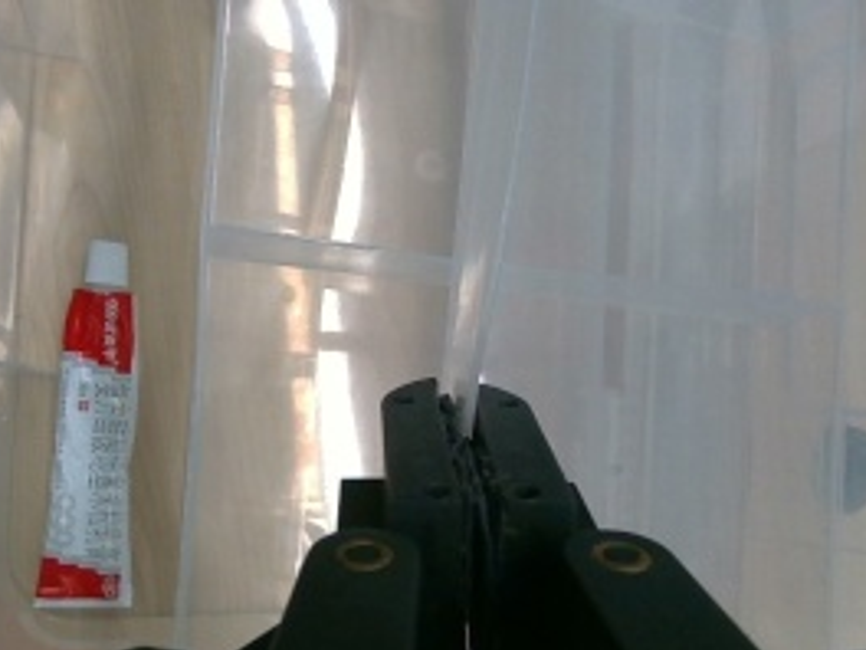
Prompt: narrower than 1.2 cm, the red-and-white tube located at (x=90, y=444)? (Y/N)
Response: N

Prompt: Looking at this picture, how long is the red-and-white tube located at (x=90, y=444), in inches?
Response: I make the red-and-white tube located at (x=90, y=444) about 5 in.

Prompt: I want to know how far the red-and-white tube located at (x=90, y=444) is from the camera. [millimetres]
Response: Somewhere near 258 mm.

